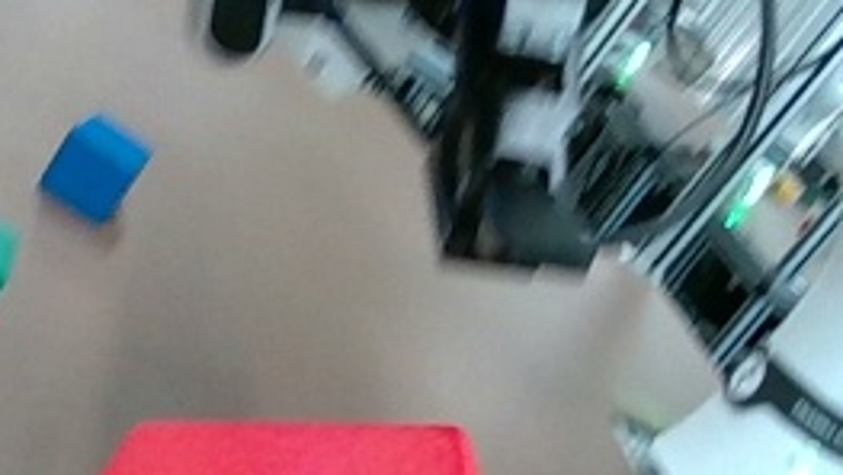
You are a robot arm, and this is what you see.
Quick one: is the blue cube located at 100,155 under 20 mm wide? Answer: no
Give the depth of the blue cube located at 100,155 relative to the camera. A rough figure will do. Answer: approximately 850 mm
